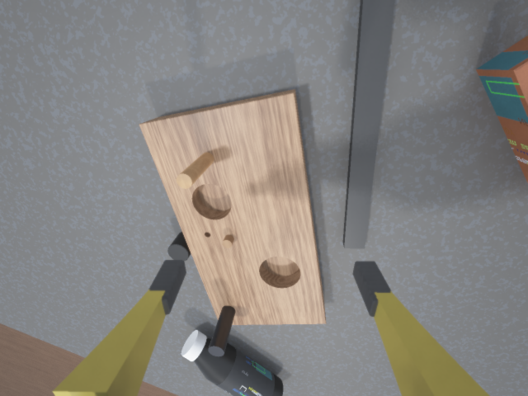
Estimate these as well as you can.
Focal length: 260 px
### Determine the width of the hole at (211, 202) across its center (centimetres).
3

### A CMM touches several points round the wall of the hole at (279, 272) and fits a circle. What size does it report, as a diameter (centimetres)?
4

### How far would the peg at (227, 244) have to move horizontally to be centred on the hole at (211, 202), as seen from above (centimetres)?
4

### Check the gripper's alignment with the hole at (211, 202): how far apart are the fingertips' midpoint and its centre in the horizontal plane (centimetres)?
6

